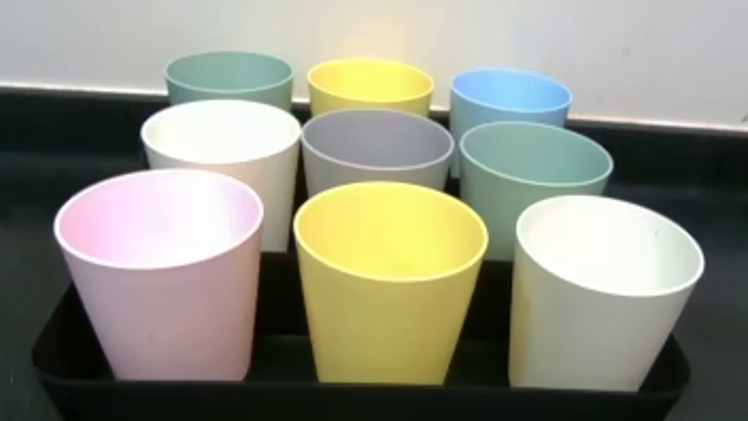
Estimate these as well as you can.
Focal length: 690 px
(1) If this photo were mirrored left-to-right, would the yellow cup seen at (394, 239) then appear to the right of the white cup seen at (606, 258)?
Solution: Yes
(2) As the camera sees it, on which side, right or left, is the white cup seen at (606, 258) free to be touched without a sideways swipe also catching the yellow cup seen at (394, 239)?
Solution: Right
